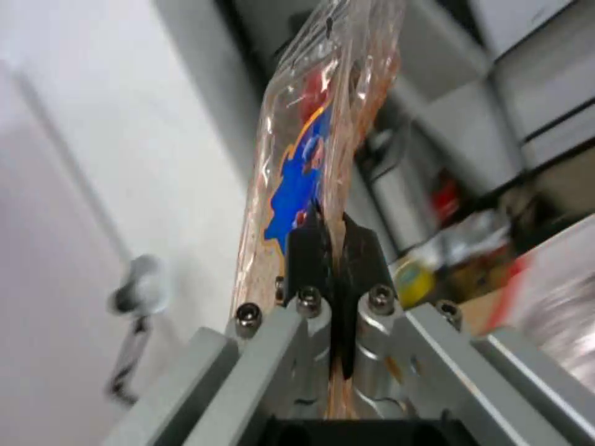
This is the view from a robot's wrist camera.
pixel (87,194) depth: 98.3 cm
pixel (118,267) depth: 103.9 cm
pixel (517,52) depth: 232.6 cm
pixel (56,150) depth: 98.3 cm
pixel (469,104) depth: 249.3 cm
